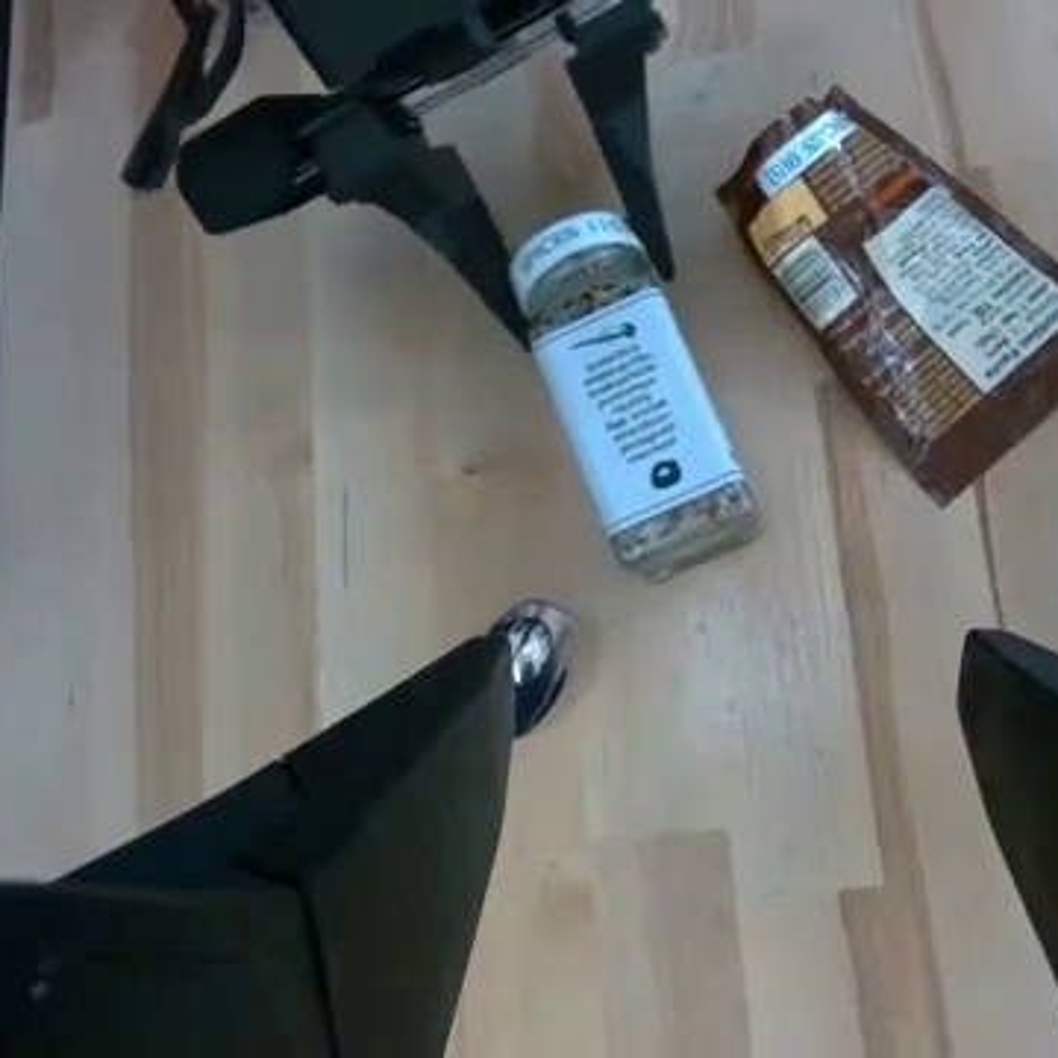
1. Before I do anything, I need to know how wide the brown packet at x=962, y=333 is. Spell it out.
Seven centimetres
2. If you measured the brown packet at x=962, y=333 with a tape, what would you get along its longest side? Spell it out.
Twelve centimetres
